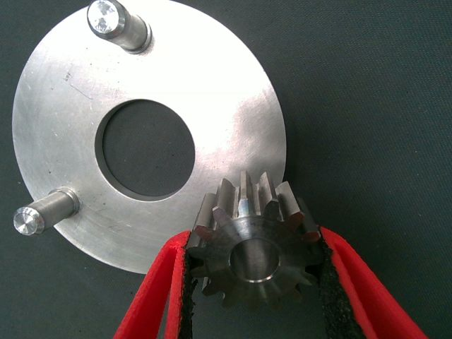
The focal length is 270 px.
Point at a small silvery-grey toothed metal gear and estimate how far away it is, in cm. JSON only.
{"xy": [251, 245], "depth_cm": 8.1}
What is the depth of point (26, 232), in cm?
11.4
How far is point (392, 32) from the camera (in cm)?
11.7
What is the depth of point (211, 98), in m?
0.121
